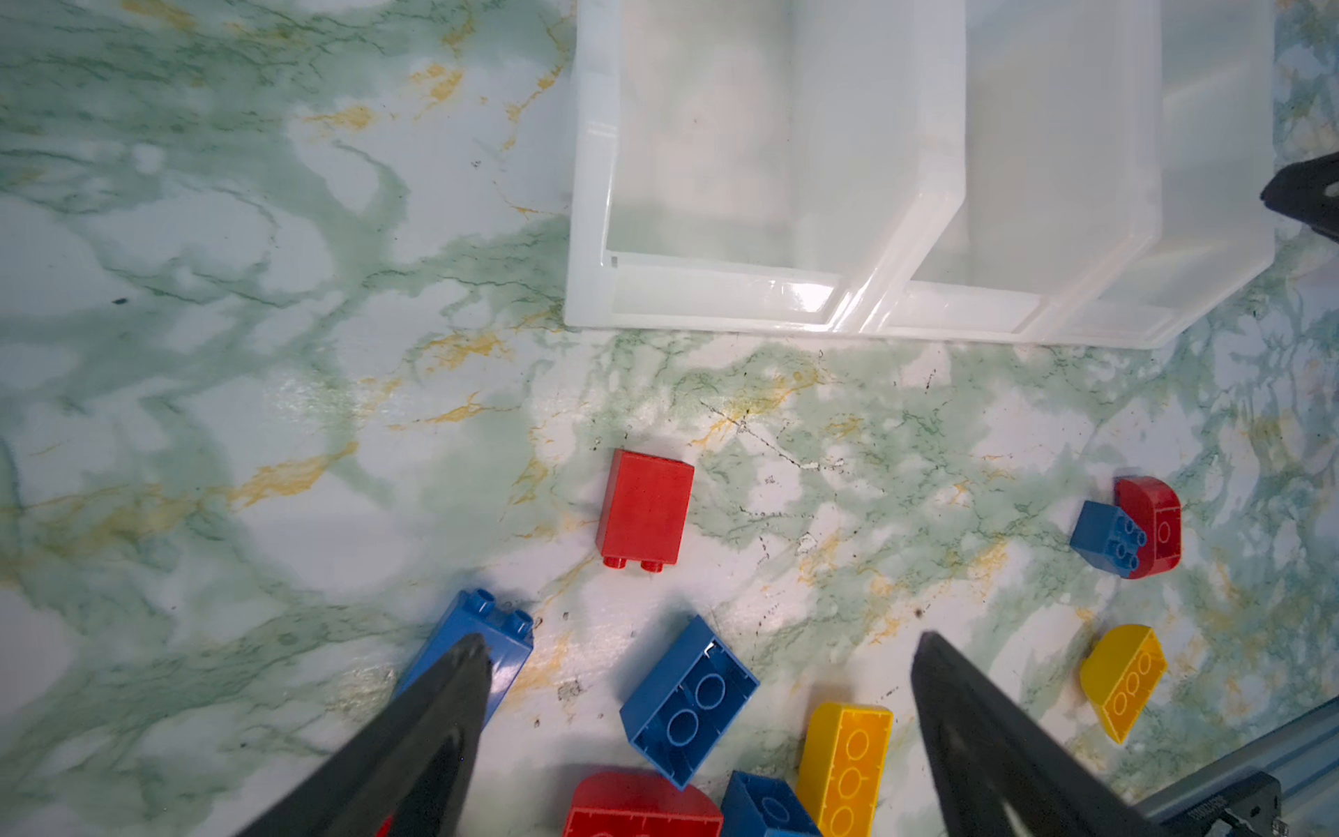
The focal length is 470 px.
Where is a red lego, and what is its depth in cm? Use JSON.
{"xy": [648, 489], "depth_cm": 18.8}
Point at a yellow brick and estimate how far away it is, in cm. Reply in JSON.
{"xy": [848, 730], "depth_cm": 21.6}
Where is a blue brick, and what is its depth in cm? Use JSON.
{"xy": [681, 710], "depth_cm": 18.6}
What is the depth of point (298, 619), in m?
0.158
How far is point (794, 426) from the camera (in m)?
0.231
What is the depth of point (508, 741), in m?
0.183
